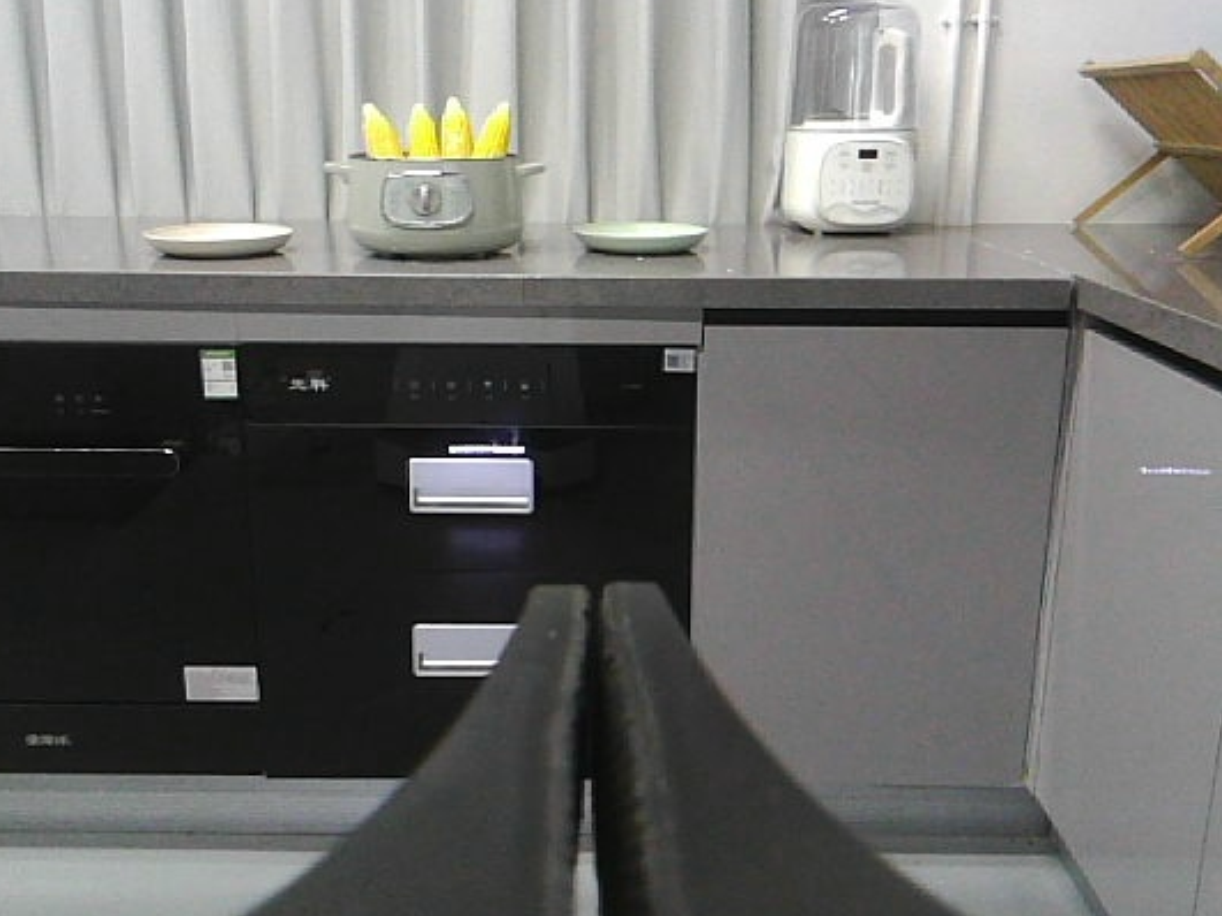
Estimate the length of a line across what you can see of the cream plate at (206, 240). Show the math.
True span ≈ 18.4 cm
Opposite edges: (146, 240), (288, 240)
Span in the image = 288 − 146 = 142 px
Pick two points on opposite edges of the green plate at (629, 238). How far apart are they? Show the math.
True span ≈ 18.1 cm
Opposite edges: (578, 238), (705, 238)
Span in the image = 705 − 578 = 127 px
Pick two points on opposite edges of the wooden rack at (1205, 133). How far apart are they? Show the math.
True span ≈ 25.5 cm
Opposite edges: (1205, 54), (1205, 247)
Span in the image = 247 − 54 = 193 px
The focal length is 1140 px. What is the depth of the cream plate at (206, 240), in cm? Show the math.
Distance from the camera = focal length × true span ÷ span in the image = 1140 × 18.4 ÷ 142 = 147.7 cm
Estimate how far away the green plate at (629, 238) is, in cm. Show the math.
Distance from the camera = focal length × true span ÷ span in the image = 1140 × 18.1 ÷ 127 = 162.5 cm
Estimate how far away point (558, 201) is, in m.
2.037
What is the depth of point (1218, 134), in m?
1.686
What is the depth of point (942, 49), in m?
1.966
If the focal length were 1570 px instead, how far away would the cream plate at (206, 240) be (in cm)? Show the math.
Distance from the camera = focal length × true span ÷ span in the image = 1570 × 18.4 ÷ 142 = 203.4 cm
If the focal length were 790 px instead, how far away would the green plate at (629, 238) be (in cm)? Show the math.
Distance from the camera = focal length × true span ÷ span in the image = 790 × 18.1 ÷ 127 = 112.6 cm
